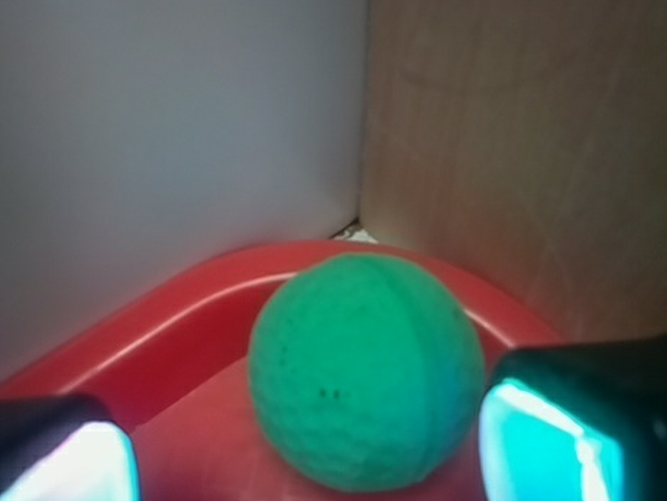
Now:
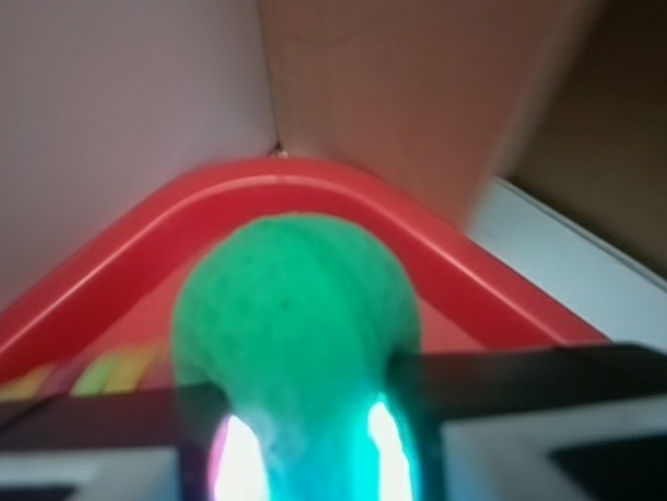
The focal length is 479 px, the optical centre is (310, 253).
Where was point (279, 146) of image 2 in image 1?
[357, 222]
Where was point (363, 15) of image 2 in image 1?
[556, 50]
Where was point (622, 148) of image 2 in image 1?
out of view
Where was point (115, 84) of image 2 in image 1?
[148, 116]
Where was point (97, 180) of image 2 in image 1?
[106, 247]
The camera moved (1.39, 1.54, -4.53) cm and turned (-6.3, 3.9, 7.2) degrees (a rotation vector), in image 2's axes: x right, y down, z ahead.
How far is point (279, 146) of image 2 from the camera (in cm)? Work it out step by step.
In image 1: (357, 222)
Lens distortion: small
With the camera's turn undone = (357, 222) rotated by (6.3, -3.9, -7.2) degrees = (317, 165)
Disparity in x = 317 − 279 = 38 px
Pixels from centre = 317 − 310 = 7 px
Depth = (focal length × move right − pixels from centre × move ahead) / disparity = (479 × 1.39 − 7 × (-4.53)) / 38 = (665.81 − (-31.71)) / 38 = 697.52 / 38 = 18.4 cm
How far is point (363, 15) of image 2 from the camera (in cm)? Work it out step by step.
In image 1: (556, 50)
Lens distortion: too large to triangulate
Depth by eye ≈ 10.9 cm
